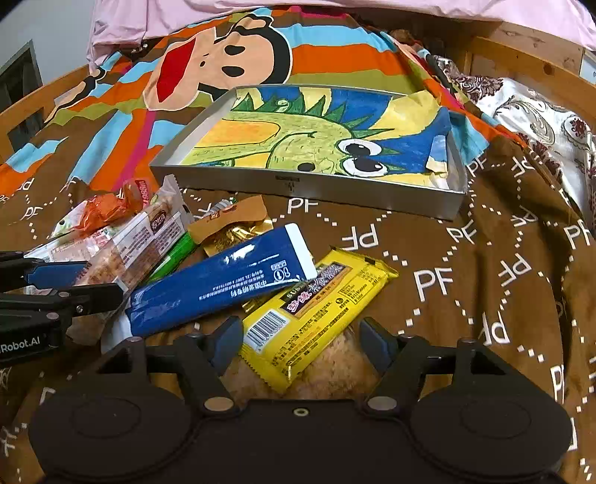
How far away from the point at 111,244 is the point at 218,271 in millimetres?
92

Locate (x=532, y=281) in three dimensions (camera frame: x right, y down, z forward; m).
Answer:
(0.183, 0.019, 0.163)

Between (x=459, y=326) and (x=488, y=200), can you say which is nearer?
(x=459, y=326)

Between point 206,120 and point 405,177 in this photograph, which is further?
point 206,120

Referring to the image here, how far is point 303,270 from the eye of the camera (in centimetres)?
17.5

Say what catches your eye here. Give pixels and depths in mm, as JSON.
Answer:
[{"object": "crumbly pastry", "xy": [335, 368], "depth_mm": 154}, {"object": "blue packet", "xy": [220, 282], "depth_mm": 174}, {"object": "yellow snack packet", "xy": [317, 309], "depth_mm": 158}, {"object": "grey metal tray", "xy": [308, 185], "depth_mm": 258}]

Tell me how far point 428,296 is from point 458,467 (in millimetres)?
161

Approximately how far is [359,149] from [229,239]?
8.36 inches

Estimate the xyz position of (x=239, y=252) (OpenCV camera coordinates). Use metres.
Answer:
(-0.041, -0.003, 0.182)

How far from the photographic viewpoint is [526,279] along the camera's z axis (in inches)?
6.59

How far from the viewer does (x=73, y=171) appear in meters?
0.287

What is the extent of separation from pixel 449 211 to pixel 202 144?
1.110ft

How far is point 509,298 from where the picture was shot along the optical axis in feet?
0.542

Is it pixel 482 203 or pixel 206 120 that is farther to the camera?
pixel 206 120

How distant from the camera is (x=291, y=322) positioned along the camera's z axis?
0.508 feet

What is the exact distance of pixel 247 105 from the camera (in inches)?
16.97

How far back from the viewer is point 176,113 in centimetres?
38.9

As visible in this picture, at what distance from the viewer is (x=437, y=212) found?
238mm
